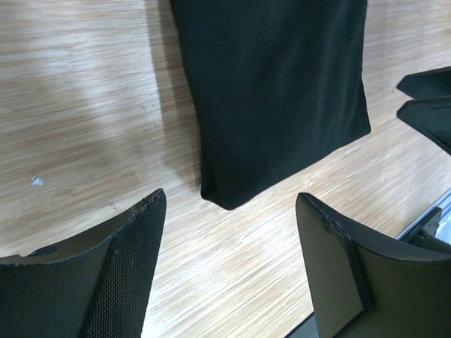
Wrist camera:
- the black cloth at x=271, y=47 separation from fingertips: 9 centimetres
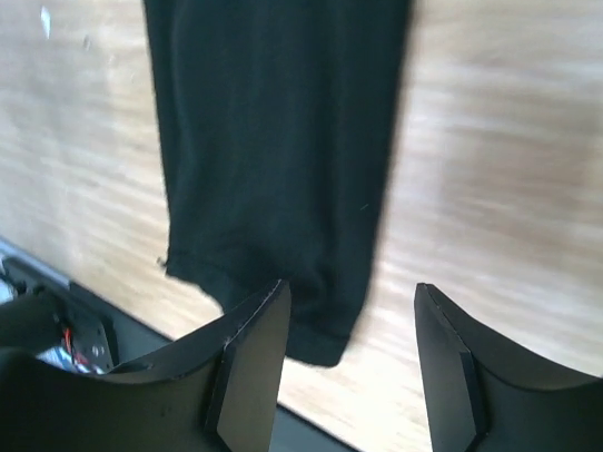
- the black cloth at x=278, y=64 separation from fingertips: 10 centimetres
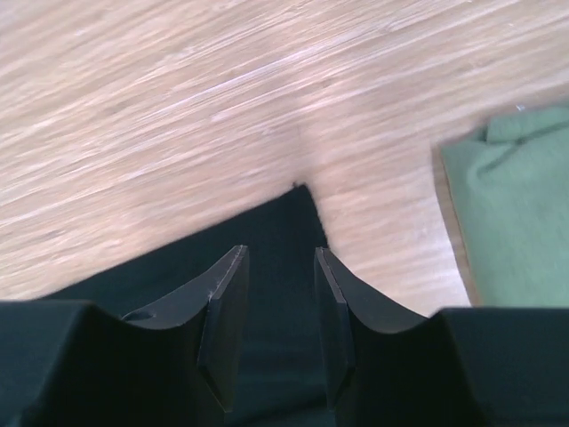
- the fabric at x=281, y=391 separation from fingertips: 14 centimetres
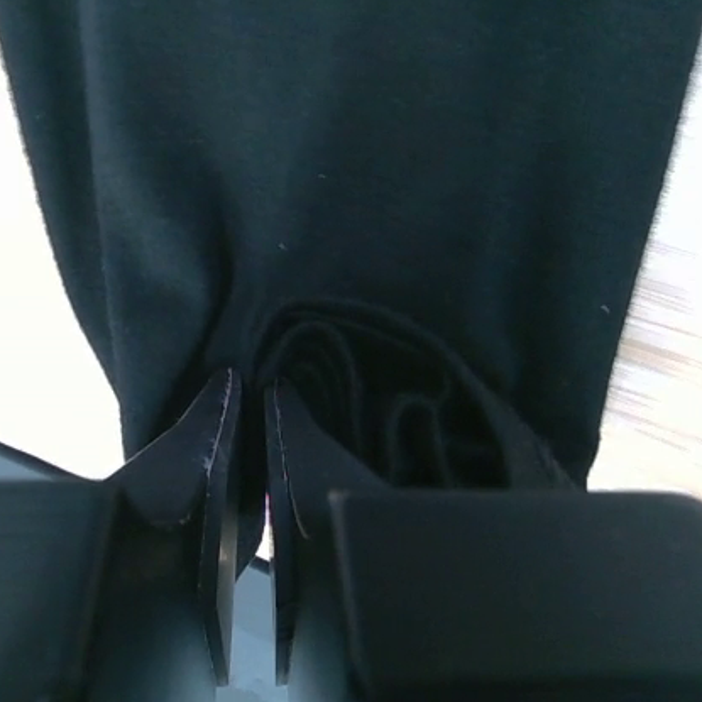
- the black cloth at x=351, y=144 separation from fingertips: 6 centimetres
